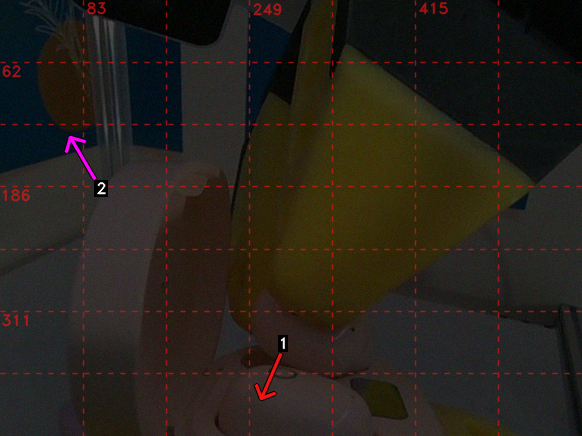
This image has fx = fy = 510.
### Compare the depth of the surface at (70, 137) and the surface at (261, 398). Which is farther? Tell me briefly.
The surface at (70, 137).

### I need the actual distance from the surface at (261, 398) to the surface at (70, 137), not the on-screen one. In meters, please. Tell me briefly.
It comes to 0.825 m.

